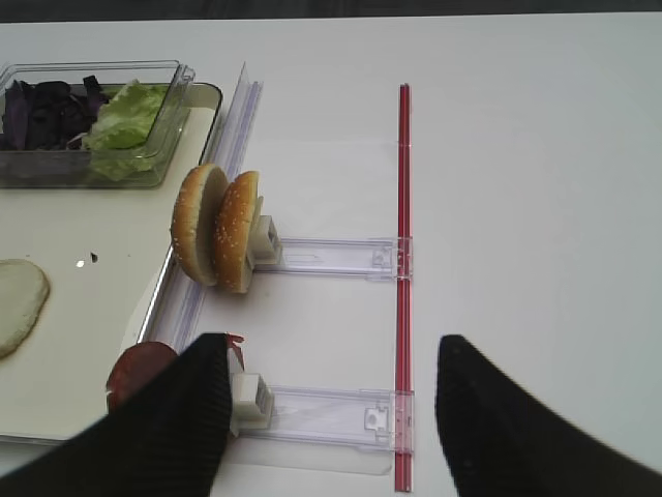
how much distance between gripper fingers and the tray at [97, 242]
Distance is 38.1 centimetres.
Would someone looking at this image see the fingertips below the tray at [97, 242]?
Yes.
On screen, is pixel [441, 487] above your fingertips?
No.
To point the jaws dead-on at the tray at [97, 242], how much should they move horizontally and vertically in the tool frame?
It's 20.2 centimetres to the left and 9.6 centimetres down.
